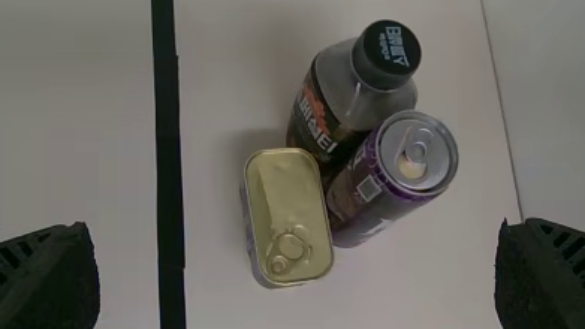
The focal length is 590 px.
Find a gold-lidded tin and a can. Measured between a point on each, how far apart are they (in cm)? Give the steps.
Gold-lidded tin: pixel (283, 201), depth ≈ 43.0 cm
Can: pixel (403, 166), depth ≈ 35.1 cm
Difference in the image plane ≈ 8.1 cm
Depth difference = 43.0 − 35.1 = 7.9 cm
Straight-line distance = √(difference in the image plane² + depth difference²) = √(8.1² + 7.9²) = 11.3 cm
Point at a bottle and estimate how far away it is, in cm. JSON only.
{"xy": [359, 84], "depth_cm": 36.9}
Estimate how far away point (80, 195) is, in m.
0.435
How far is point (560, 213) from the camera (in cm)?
50.2
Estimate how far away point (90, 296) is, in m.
0.104
